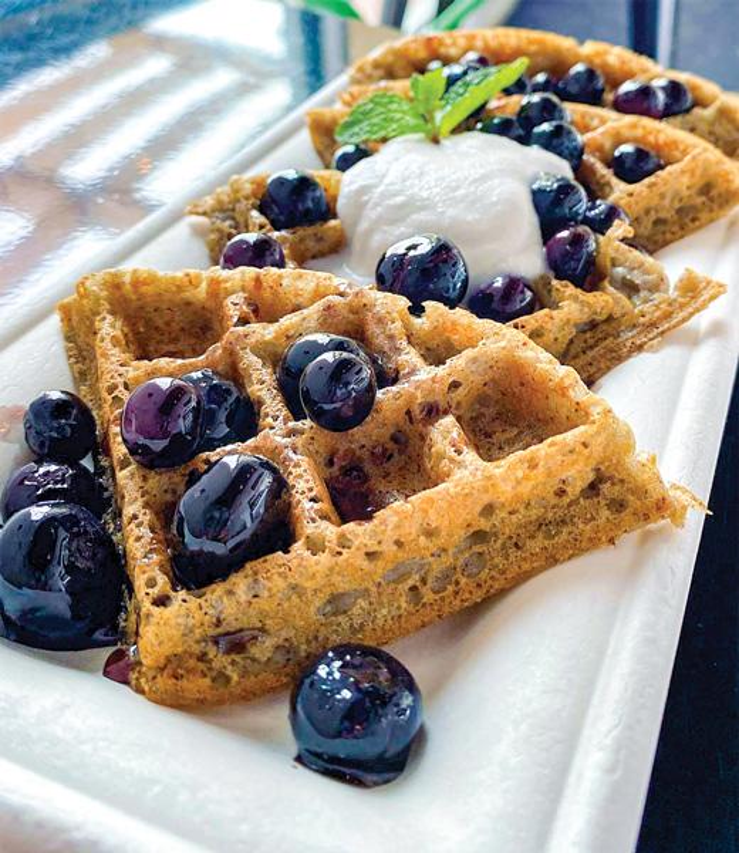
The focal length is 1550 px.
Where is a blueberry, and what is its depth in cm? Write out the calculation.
Location: (229, 518)
Edges: (181, 582), (273, 464)
Size in the image = √((273 − 181)² + (582 − 464)²) = 150 px
Actual size ≈ 2.0 cm
Depth = focal length × actual size / size in the image = 1550 × 2.0 / 150 = 20.7 cm
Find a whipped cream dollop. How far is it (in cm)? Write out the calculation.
Location: (448, 204)
Edges: (337, 206), (570, 175)
Size in the image = √((570 − 337)² + (206 − 175)²) = 235 px
Actual size ≈ 4.1 cm
Depth = focal length × actual size / size in the image = 1550 × 4.1 / 235 = 27.0 cm
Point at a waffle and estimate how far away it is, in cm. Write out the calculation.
Location: (363, 491)
Edges: (111, 461), (695, 503)
Size in the image = √((695 − 111)² + (503 − 461)²) = 586 px
Actual size ≈ 8.2 cm
Depth = focal length × actual size / size in the image = 1550 × 8.2 / 586 = 21.7 cm
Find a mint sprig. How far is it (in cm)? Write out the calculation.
Location: (427, 105)
Edges: (336, 135), (527, 64)
Size in the image = √((527 − 336)² + (135 − 64)²) = 204 px
Actual size ≈ 3.8 cm
Depth = focal length × actual size / size in the image = 1550 × 3.8 / 204 = 28.9 cm
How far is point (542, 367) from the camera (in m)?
0.222
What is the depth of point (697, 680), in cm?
23.4
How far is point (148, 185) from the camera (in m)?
0.316
